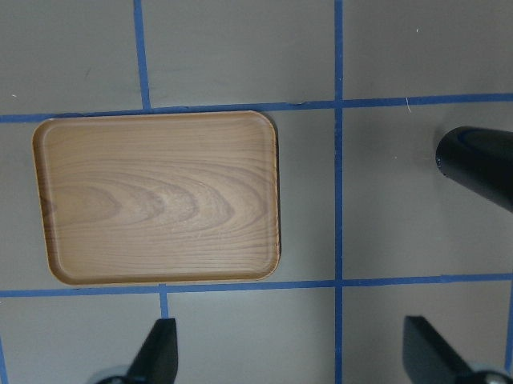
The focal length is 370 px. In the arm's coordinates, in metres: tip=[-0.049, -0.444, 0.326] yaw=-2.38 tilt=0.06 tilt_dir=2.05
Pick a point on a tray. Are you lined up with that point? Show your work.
Tray: at (155, 198)
Spot straight below the gripper: (272, 195)
Gap right in the picture ~ -0.153 m
Gap up in the picture ~ -0.002 m
Picture right, in the arm's axes = (cos(yaw), sin(yaw)) = (cos(-2.38), sin(-2.38)) = (-0.724, -0.690)
Picture up, in the arm's axes = (-sin(yaw), cos(yaw)) = (0.690, -0.724)
Move = gap right * picture right + gap up * picture up = -0.153 * (-0.724, -0.690) + (-0.002) * (0.690, -0.724) = (0.109, 0.107) m
New position = tip + move = (-0.049, -0.444) + (0.109, 0.107) = (0.060, -0.337) m
Distance to move = sqrt(0.109**2 + 0.107**2) = 0.153 m
Lined up (within 0.02 m)? 0.153 >= 0.02, so no
